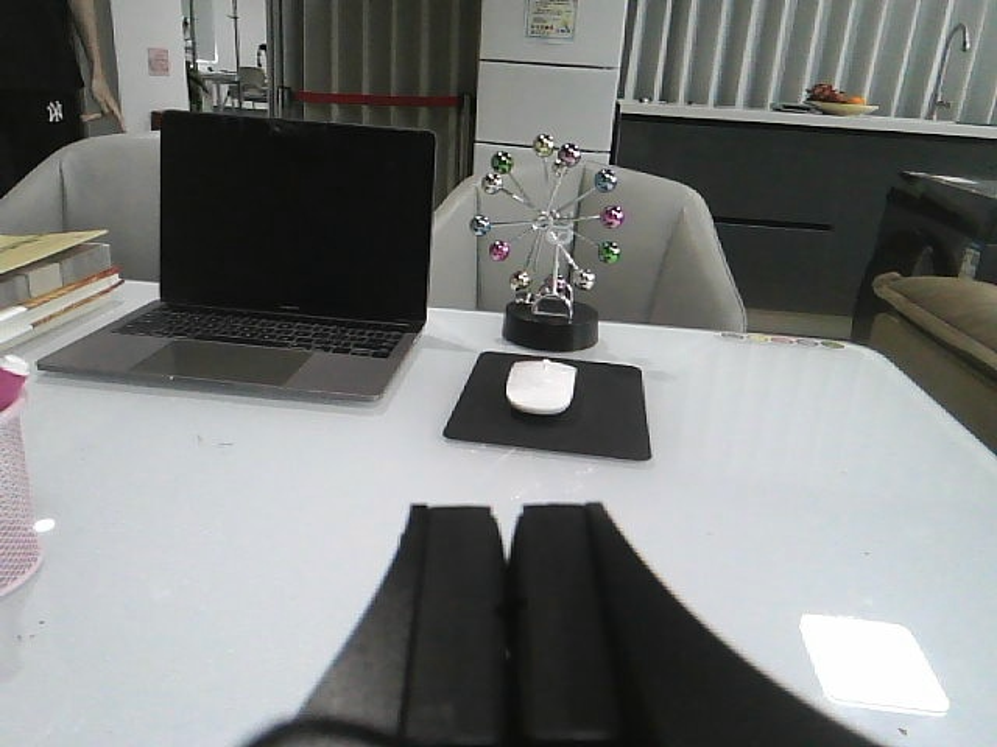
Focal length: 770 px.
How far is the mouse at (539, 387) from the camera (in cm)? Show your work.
Actual size ≈ 5.7 cm
Edge pixels: (507, 387), (574, 387)
Size in pixels = 574 - 507 = 67 px
Depth = focal length * actual size / size in pixels = 770 * 5.7 / 67 = 65.5 cm
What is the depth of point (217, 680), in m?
0.359
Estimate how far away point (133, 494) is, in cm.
50.1
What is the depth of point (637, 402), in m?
0.691
